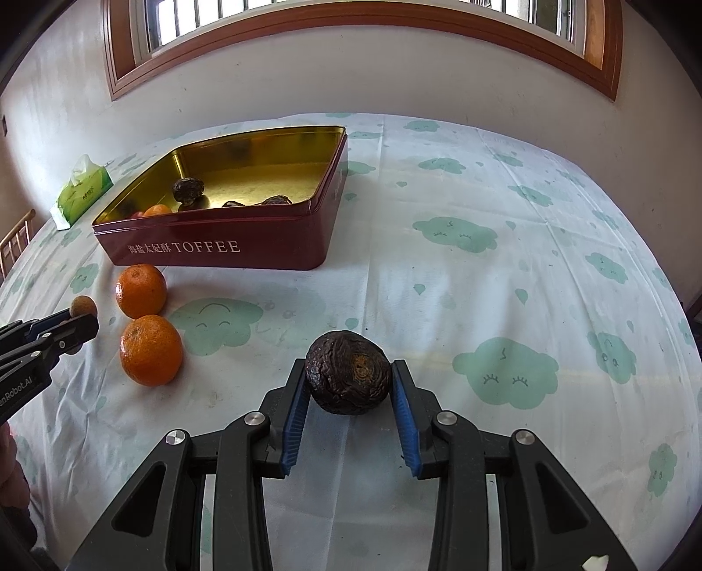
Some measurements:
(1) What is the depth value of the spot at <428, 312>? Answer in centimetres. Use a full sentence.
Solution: The estimated depth of the spot at <428, 312> from the camera is 15.7 cm.
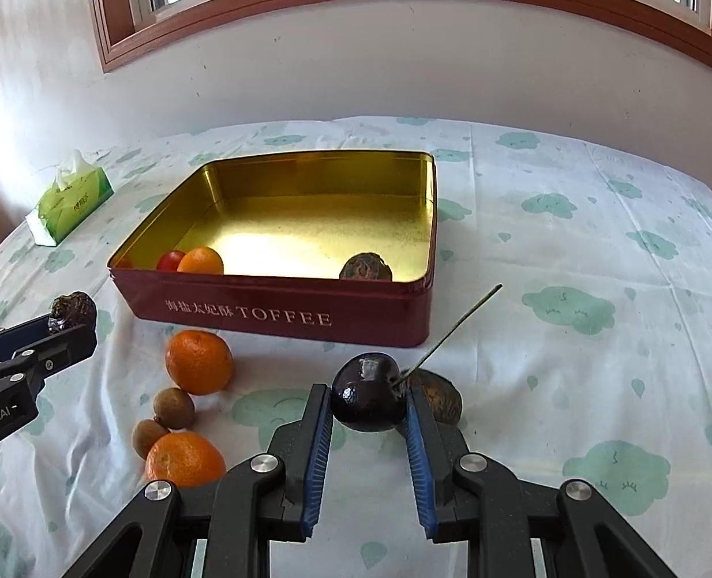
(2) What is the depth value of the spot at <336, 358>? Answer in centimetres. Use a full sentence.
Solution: The estimated depth of the spot at <336, 358> from the camera is 20.6 cm.
